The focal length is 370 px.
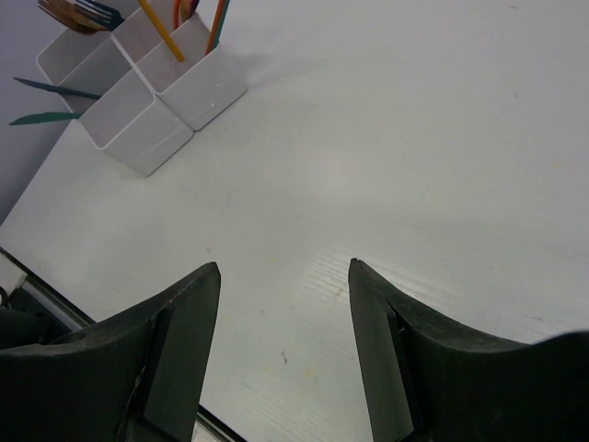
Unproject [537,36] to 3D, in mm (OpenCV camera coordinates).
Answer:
(217, -168, 323)

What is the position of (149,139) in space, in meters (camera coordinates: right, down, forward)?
(-0.176, -0.101, 0.435)

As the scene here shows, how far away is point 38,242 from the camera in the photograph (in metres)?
0.521

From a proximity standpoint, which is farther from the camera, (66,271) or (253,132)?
(66,271)

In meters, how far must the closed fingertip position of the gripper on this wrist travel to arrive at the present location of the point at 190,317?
0.049

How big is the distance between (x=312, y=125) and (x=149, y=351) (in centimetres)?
34.1

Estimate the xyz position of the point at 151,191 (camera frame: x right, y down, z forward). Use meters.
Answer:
(-0.183, -0.040, 0.458)

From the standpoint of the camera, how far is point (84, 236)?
1.576 ft

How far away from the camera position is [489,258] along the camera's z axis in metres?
0.265

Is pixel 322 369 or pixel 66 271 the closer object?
pixel 322 369

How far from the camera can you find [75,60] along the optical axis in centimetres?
44.5

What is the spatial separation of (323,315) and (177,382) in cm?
21.2

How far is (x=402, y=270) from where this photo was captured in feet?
0.943

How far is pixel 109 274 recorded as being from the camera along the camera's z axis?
1.405 ft

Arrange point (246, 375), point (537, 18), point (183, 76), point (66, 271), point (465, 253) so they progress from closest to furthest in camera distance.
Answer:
point (465, 253)
point (246, 375)
point (537, 18)
point (183, 76)
point (66, 271)

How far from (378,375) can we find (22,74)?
2.433ft

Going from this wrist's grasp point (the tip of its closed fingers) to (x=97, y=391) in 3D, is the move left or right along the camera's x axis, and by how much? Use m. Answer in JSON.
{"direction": "left", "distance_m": 0.028}

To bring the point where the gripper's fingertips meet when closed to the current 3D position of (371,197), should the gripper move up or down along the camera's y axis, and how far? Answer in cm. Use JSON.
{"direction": "up", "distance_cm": 4.3}

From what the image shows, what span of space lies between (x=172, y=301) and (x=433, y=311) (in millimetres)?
70

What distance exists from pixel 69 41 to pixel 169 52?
13.0cm

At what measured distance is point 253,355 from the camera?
1.019 ft

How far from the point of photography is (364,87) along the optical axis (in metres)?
0.382

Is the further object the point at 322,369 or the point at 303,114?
the point at 303,114

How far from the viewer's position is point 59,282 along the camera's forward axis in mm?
462

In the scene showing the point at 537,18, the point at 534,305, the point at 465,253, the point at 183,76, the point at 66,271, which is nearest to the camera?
the point at 534,305

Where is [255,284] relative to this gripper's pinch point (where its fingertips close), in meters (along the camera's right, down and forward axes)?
(-0.033, 0.037, 0.190)

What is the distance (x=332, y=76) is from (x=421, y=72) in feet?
0.322
